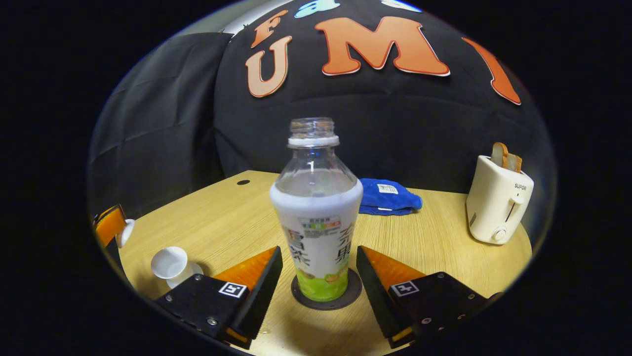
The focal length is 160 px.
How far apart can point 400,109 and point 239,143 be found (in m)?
0.667

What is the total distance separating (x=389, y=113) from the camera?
31.2 cm

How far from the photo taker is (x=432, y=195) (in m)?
0.351

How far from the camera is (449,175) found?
30.1 centimetres

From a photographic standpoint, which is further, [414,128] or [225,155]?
[225,155]

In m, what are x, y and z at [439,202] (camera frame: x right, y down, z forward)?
(0.310, 0.059, 0.313)

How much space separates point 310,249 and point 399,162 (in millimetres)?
364

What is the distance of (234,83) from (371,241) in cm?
84.1

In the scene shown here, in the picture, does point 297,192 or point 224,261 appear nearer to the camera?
point 297,192

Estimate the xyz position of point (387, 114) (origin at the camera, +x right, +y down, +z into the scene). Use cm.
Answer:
(16.6, -18.1, 31.6)

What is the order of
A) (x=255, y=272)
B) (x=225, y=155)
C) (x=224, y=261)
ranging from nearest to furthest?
(x=255, y=272)
(x=224, y=261)
(x=225, y=155)

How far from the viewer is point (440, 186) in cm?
33.1

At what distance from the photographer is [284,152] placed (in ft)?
1.790

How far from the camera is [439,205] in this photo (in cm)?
30.1

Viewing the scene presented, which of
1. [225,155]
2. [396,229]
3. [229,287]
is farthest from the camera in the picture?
[225,155]

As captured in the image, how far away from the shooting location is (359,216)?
31.0cm

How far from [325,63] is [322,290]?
528 mm

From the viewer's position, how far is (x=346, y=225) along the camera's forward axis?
0.080m

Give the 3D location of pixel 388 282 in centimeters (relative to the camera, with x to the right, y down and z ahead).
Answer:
(4.4, 7.0, 7.2)

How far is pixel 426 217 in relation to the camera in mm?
271

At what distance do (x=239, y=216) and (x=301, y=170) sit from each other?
31.9 cm

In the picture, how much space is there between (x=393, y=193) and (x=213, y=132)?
0.986m

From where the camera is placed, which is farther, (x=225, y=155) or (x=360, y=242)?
(x=225, y=155)
